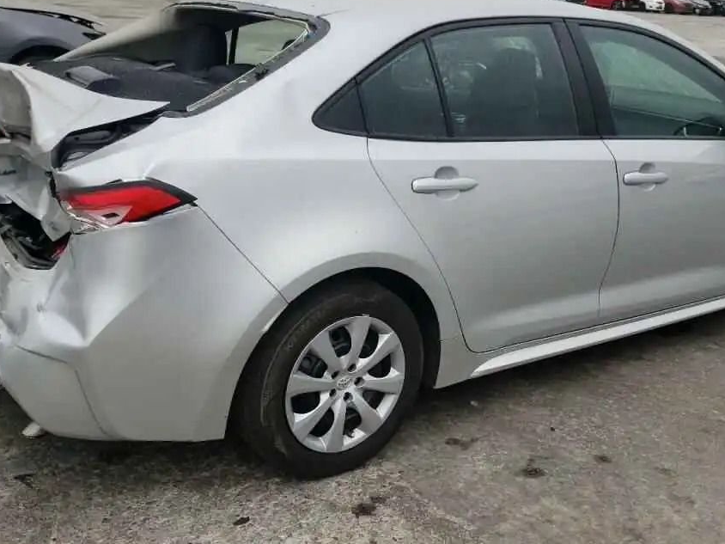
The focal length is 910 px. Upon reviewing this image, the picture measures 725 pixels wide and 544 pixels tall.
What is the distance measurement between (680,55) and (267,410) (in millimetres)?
2485

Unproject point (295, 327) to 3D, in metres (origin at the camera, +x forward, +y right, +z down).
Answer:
(2.79, -0.20, 0.17)

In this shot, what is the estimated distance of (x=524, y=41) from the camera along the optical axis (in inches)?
137

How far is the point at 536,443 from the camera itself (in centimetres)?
336

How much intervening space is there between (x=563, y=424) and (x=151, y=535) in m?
1.61

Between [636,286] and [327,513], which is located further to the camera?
[636,286]

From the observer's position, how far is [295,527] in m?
2.82

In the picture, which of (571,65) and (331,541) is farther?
(571,65)

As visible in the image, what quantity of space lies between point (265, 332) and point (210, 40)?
1.58 metres

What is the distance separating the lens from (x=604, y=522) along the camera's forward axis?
9.48 feet

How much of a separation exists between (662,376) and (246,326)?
212 centimetres

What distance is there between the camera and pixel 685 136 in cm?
389

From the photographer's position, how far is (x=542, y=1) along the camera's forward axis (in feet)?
12.5

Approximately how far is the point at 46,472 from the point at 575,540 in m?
1.74

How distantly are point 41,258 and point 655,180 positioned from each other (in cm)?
234

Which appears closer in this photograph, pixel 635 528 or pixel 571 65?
pixel 635 528

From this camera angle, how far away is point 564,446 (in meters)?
3.35

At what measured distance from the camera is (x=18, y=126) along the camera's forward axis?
285 cm

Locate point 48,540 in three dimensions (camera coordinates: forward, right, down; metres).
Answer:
(2.72, -0.93, 0.79)

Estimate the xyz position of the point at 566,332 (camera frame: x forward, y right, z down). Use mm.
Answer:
(3604, 810, 239)

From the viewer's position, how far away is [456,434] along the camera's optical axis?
3.42m
